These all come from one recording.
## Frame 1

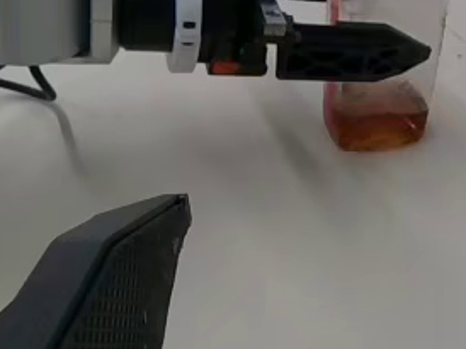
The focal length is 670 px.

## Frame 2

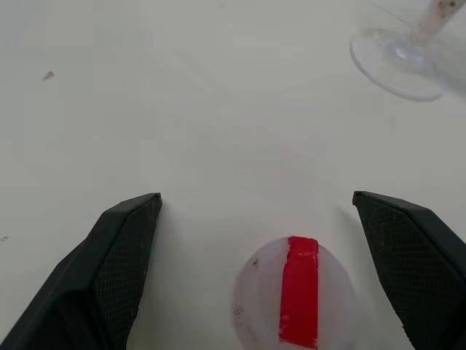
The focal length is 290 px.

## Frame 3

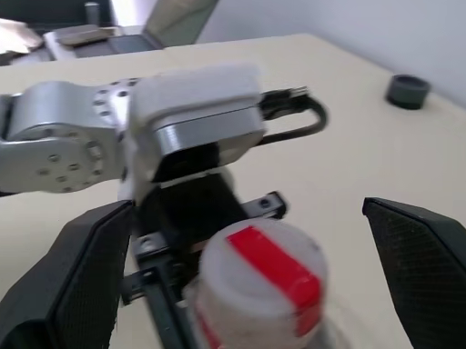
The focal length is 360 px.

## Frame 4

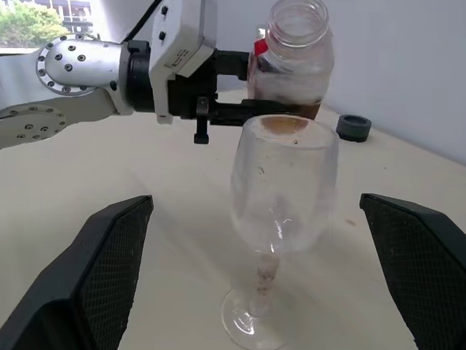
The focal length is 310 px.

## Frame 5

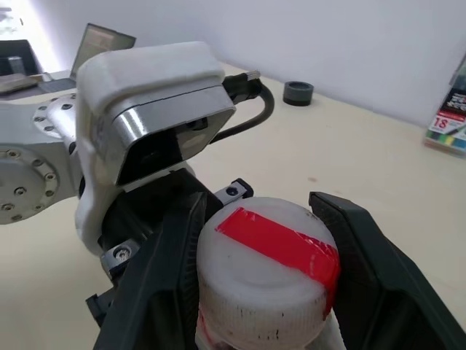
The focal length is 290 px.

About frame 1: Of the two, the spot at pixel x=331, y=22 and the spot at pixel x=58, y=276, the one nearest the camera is the spot at pixel x=58, y=276.
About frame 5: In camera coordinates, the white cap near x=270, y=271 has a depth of 7.3 cm.
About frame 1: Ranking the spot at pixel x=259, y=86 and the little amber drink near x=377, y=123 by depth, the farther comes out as the spot at pixel x=259, y=86.
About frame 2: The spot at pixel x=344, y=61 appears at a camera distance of 18.7 cm.
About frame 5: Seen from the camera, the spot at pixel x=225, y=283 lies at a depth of 7.1 cm.
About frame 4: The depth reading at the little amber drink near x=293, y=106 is 23.6 cm.
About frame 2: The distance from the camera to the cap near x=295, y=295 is 8.1 cm.
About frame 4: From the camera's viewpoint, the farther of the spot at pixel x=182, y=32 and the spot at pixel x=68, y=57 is the spot at pixel x=68, y=57.
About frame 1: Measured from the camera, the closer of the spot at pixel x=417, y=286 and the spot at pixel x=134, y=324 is the spot at pixel x=134, y=324.
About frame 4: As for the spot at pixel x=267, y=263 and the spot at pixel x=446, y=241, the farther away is the spot at pixel x=267, y=263.
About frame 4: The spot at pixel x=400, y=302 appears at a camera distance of 8.2 cm.
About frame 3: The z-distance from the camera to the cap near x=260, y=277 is 10.6 cm.
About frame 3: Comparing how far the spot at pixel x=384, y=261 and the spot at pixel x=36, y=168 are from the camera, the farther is the spot at pixel x=36, y=168.
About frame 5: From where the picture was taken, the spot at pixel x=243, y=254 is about 7.6 cm away.
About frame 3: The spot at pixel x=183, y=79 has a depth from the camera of 12.4 cm.
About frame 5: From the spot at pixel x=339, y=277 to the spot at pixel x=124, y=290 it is 5.3 cm.
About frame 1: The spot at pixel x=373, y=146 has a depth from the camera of 37.0 cm.
